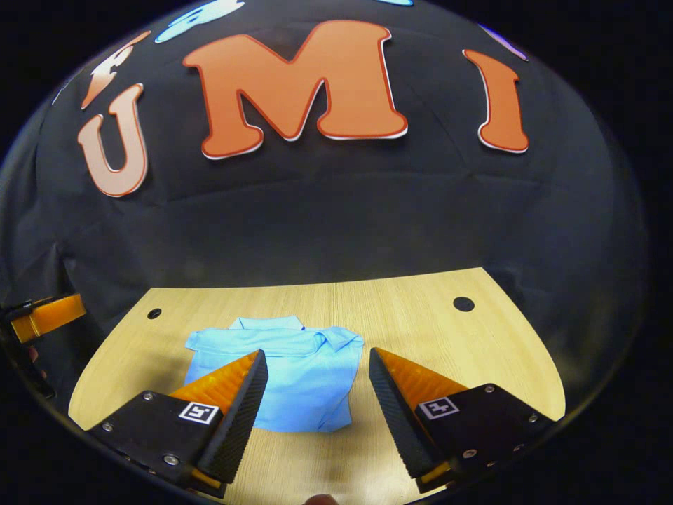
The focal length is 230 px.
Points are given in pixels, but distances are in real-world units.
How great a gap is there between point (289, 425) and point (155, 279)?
1.924 ft

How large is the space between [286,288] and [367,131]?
43.4 centimetres

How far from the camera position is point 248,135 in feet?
0.998

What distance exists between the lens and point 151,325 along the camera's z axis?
41.0 cm

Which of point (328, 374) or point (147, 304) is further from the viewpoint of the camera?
point (147, 304)

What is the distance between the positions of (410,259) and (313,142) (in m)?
0.349

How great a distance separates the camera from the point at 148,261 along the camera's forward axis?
0.464 meters

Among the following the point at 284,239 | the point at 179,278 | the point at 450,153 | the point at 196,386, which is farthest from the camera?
the point at 179,278

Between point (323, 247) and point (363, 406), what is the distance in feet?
1.149

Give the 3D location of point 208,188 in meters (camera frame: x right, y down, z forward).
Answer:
(-0.239, -0.142, 0.361)

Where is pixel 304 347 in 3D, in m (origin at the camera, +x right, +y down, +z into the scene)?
(-0.052, 0.188, 0.357)

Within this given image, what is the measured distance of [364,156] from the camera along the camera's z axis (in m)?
0.343

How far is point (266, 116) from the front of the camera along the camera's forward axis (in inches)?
11.25

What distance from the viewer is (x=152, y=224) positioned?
39.5 centimetres

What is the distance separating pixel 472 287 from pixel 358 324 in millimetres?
298

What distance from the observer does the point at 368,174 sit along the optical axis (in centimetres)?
36.6

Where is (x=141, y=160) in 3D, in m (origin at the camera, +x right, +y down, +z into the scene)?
(-0.394, -0.226, 0.291)

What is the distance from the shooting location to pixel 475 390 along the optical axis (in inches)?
2.74

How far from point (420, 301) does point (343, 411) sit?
0.979 ft

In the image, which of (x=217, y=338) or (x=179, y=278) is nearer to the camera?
(x=217, y=338)

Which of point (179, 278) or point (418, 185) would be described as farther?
point (179, 278)

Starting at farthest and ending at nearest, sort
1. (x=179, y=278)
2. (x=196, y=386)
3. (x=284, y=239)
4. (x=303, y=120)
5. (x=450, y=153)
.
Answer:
1. (x=179, y=278)
2. (x=284, y=239)
3. (x=450, y=153)
4. (x=303, y=120)
5. (x=196, y=386)

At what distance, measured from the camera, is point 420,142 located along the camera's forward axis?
0.324 meters
